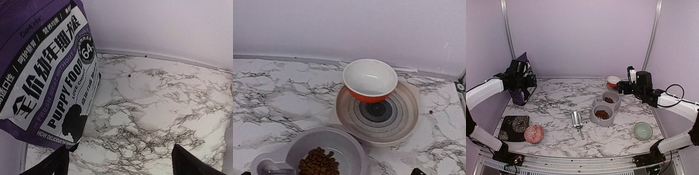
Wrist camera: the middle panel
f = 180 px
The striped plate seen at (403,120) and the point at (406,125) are 1.4 cm apart.
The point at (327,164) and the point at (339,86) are 20.4 cm apart.
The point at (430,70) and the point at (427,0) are 22.2 cm apart.
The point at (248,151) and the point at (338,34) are 36.3 cm apart.
